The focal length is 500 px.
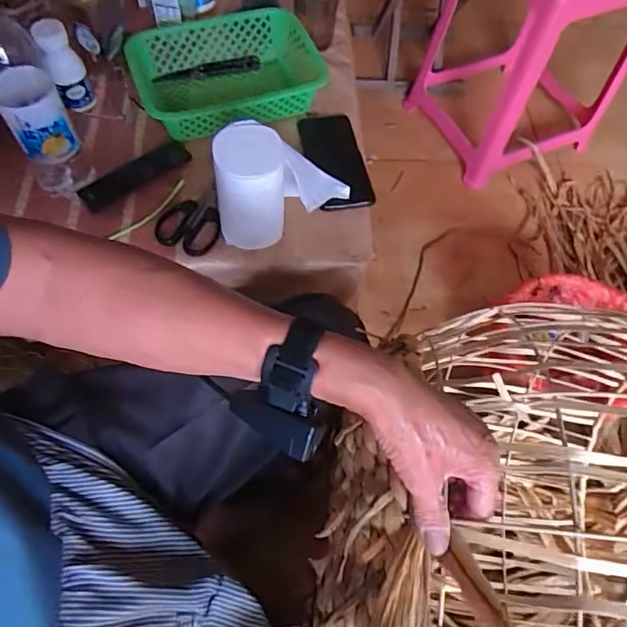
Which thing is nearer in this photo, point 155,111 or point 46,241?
point 46,241

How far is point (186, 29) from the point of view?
28.09 inches

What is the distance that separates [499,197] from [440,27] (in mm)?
413

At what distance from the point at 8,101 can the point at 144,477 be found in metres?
0.400

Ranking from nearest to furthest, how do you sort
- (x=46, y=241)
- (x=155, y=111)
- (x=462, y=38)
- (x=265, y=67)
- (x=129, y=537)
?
(x=46, y=241) < (x=129, y=537) < (x=155, y=111) < (x=265, y=67) < (x=462, y=38)

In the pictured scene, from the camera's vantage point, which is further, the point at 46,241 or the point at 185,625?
the point at 185,625

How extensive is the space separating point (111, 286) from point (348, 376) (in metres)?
0.165

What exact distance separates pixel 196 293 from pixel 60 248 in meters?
0.092

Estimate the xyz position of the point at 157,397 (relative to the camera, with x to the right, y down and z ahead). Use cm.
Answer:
(-15.4, 8.3, 49.4)

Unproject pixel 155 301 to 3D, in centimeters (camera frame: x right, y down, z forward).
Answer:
(-10.4, -0.8, 32.9)

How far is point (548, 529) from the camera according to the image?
79.1cm

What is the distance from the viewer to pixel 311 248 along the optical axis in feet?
2.027

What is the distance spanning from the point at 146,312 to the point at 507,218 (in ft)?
3.441

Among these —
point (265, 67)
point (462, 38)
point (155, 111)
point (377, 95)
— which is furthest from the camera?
point (462, 38)

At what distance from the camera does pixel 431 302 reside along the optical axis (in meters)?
1.080

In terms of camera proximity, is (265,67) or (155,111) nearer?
(155,111)

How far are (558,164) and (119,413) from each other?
1.239 meters

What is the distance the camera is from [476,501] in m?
0.355

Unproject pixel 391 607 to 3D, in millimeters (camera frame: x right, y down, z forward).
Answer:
(55, 207, 350)

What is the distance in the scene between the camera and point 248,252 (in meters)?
0.613

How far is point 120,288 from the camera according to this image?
0.324 metres

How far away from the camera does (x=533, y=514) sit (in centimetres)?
81.4

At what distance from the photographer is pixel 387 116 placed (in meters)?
1.345
